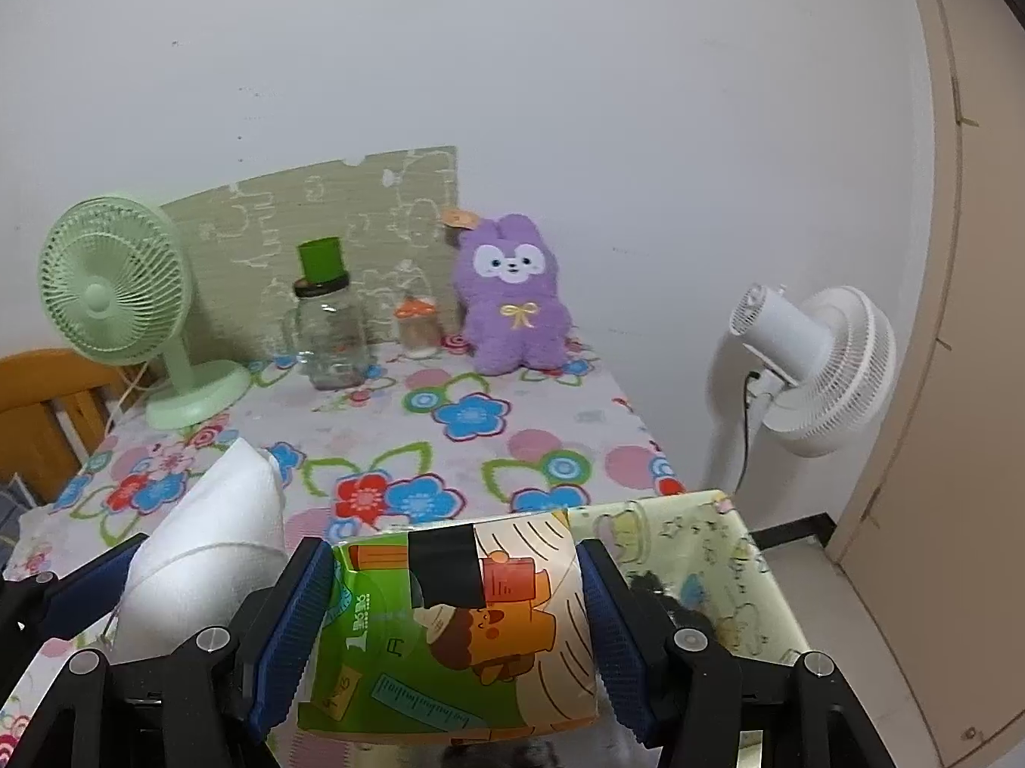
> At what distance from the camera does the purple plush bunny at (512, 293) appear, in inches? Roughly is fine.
~22 inches
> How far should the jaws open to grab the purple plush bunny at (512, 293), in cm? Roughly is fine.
~12 centimeters
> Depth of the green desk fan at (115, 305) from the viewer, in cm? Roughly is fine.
~41 centimeters
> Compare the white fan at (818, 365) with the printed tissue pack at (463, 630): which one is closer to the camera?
the printed tissue pack
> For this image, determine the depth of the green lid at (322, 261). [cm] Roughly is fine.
~51 centimeters
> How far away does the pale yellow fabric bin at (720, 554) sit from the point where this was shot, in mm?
~220 millimeters
